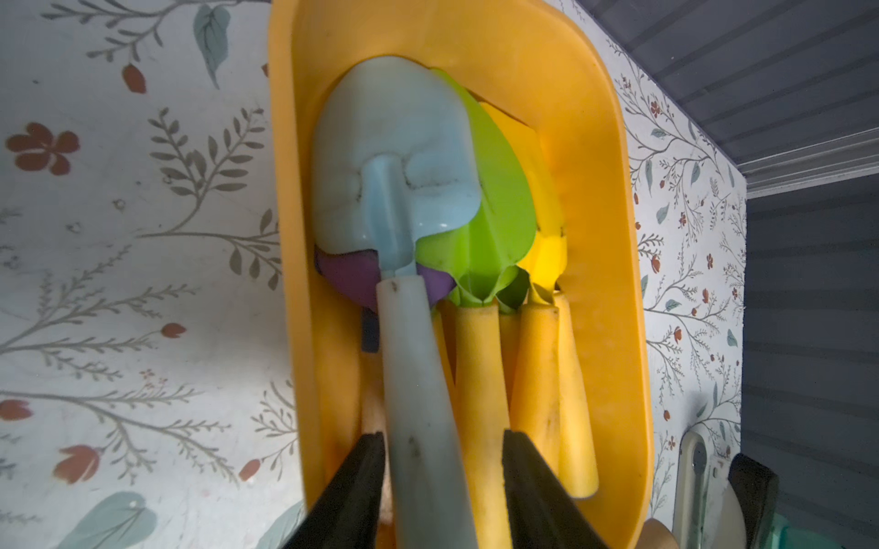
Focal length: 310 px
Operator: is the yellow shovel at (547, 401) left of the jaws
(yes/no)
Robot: no
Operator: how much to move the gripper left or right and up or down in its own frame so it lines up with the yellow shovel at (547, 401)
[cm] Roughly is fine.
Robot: It's 5cm right and 2cm down.
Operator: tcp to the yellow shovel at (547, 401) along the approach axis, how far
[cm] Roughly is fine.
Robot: It's 4cm.
